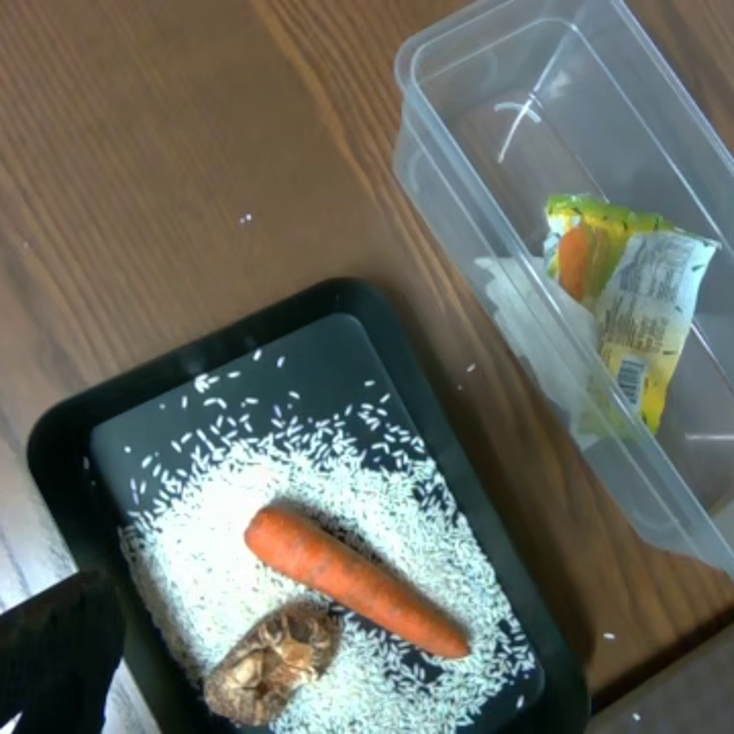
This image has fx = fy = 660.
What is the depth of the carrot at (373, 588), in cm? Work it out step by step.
Real size ~ 13.1 cm
Edge pixels: (252, 523), (465, 638)
Size in pixels = sqrt((465 - 252)**2 + (638 - 523)**2) = 242 px
Distance = focal length * real size / size in pixels = 660 * 13.1 / 242 = 35.7 cm
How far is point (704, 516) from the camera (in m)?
0.310
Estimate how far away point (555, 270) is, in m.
0.370
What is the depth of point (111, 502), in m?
0.341
